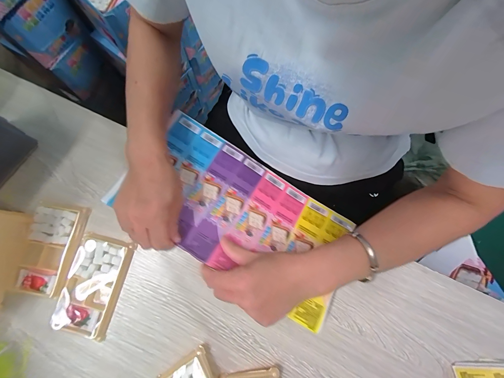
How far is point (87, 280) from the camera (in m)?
0.348
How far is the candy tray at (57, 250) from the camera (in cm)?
36.1
